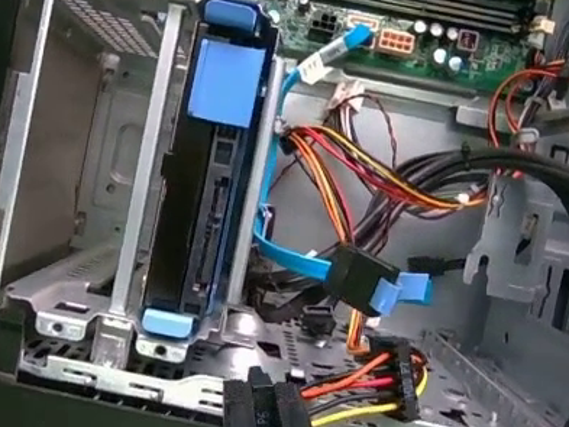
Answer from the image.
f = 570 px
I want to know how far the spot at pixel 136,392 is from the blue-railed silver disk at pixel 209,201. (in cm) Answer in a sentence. Between the spot at pixel 136,392 and the blue-railed silver disk at pixel 209,201, the distance is 6.7 centimetres.
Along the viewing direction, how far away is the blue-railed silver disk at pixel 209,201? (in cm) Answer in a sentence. In camera coordinates, the blue-railed silver disk at pixel 209,201 has a depth of 19.5 centimetres.
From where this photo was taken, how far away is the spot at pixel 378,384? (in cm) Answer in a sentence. The camera depth at the spot at pixel 378,384 is 17.6 centimetres.
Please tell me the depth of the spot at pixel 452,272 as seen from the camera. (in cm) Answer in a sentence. Seen from the camera, the spot at pixel 452,272 lies at a depth of 35.7 centimetres.
